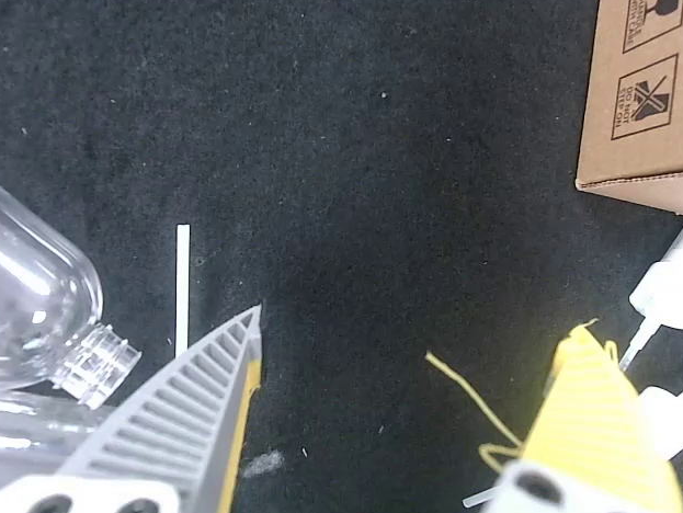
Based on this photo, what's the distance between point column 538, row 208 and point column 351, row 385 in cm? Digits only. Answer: 10.1
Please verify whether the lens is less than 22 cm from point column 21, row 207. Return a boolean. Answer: true
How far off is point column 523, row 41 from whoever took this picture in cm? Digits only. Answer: 20.1
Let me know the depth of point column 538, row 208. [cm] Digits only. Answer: 20.1
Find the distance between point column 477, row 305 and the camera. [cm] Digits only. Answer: 19.4
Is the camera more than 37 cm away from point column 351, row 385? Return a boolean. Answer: false
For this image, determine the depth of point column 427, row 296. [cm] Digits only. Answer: 18.9
